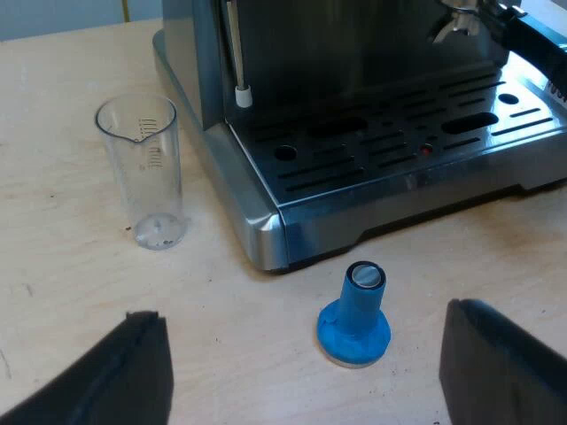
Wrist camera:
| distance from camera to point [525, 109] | 48 centimeters |
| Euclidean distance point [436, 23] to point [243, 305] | 28 centimeters |
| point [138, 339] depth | 10 centimeters |
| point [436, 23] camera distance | 44 centimeters |
